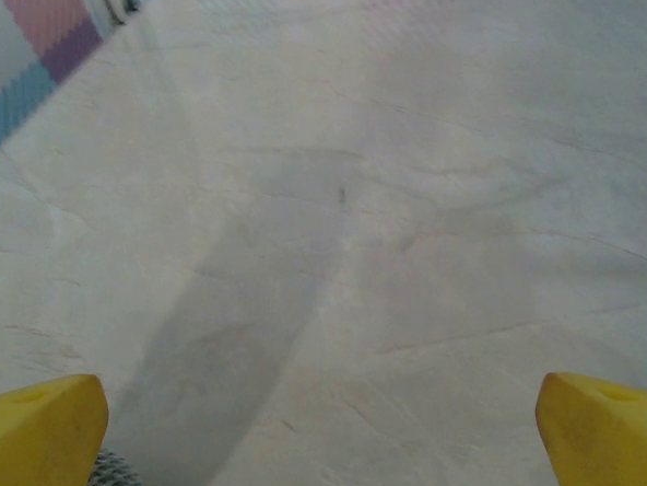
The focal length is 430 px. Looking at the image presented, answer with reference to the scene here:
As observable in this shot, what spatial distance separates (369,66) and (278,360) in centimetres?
20.9

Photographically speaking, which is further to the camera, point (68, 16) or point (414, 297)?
point (68, 16)

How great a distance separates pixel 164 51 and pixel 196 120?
0.347 feet

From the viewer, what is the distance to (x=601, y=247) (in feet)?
0.580

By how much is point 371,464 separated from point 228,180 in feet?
0.494

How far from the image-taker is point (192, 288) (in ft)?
0.596

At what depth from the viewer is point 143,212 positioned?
21.4cm

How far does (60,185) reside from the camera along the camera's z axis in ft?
0.768

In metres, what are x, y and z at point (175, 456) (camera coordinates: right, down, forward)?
(-0.049, 0.070, 0.140)

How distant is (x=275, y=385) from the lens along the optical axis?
5.99 inches

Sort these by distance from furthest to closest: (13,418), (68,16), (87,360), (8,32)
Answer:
(68,16)
(8,32)
(87,360)
(13,418)

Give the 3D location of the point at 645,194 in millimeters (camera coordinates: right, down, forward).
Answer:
(145, -22, 193)

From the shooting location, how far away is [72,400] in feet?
0.269

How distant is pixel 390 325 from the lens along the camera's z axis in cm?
16.3

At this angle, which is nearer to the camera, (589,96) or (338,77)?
(589,96)

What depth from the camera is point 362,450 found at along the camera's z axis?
0.448ft

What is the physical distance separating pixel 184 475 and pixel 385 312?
8.9cm

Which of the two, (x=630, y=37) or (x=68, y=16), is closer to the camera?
(x=630, y=37)

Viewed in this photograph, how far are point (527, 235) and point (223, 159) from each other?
0.157 metres

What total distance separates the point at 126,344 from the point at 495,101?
9.01 inches

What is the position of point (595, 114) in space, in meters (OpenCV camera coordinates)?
(0.147, -0.070, 0.231)

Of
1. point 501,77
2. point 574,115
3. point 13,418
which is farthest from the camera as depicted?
point 501,77

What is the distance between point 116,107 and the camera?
0.921 feet
